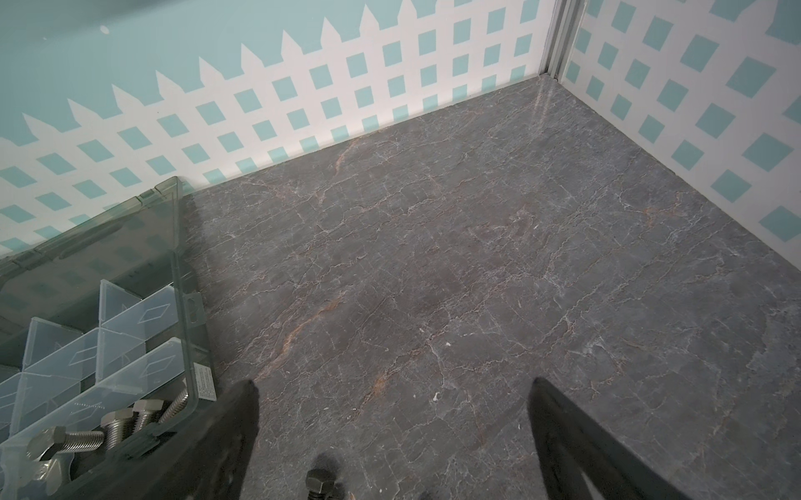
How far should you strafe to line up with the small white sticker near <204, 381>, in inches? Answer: To be in line with the small white sticker near <204, 381>, the fingertips should slide 7.1 in left.
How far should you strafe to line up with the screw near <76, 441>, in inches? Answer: To be in line with the screw near <76, 441>, the fingertips should slide 11.7 in left.
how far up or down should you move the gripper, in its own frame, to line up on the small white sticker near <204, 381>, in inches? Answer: The TCP, moving up or down in the end effector's frame to center on the small white sticker near <204, 381>, needs to go 5.9 in down.
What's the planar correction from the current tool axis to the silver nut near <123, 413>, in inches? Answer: To center the silver nut near <123, 413> on the tool axis, the gripper moves 10.4 in left and 7.1 in down.
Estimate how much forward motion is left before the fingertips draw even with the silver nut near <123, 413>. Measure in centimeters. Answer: The forward offset of the silver nut near <123, 413> from the gripper's fingertips along the approach axis is 11.5 cm.
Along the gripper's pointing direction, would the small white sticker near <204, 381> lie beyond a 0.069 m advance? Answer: yes
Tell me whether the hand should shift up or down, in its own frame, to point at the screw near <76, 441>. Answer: For pointing at the screw near <76, 441>, the required vertical shift in the tool frame is down.
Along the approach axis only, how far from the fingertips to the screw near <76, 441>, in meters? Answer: Measured along the approach axis, the fingertips are short of the screw near <76, 441> by 0.097 m.
